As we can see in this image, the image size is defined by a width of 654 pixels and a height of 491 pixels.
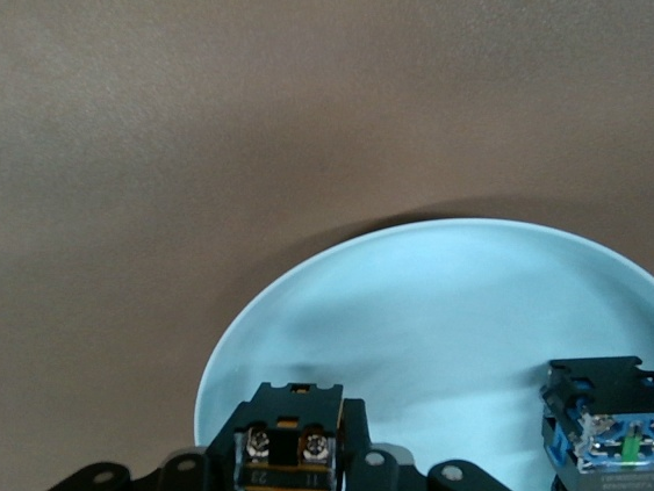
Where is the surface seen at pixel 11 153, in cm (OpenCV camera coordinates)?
(-10.5, -3.0, 14.9)

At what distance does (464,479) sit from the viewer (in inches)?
4.11

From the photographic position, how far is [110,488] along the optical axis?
10.5cm

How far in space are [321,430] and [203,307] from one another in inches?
2.70

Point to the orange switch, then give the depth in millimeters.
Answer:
(289,452), 117 millimeters

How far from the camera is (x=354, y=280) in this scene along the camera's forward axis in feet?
0.506

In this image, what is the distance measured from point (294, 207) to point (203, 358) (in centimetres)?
7.2

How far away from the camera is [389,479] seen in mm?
108

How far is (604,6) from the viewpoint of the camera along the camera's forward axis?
0.124m

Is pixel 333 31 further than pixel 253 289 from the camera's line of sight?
No

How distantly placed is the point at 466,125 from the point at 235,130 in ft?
0.234

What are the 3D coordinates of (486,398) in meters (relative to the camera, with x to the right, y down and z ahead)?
(0.061, 0.059, 0.172)

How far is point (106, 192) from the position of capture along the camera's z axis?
0.152 m

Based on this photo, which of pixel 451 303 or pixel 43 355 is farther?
pixel 43 355

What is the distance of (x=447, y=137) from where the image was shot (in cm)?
13.9

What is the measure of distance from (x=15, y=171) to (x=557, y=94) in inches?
6.89

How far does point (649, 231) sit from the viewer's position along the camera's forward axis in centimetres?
14.7

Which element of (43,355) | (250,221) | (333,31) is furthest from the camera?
(43,355)
